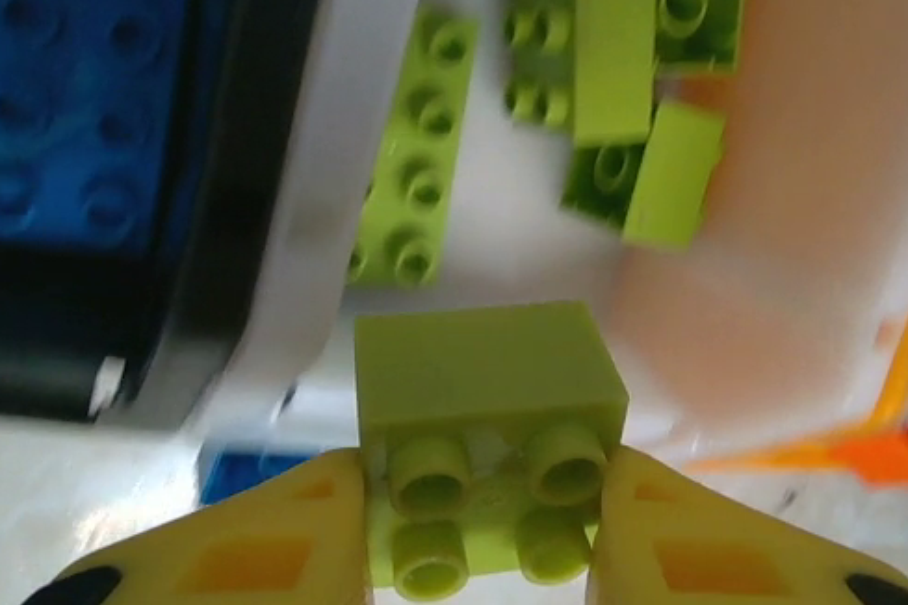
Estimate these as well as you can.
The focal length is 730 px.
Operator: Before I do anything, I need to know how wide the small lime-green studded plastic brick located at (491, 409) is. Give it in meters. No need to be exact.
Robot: 0.03 meters wide.
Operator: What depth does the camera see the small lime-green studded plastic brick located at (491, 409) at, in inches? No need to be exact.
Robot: 3 inches, roughly.
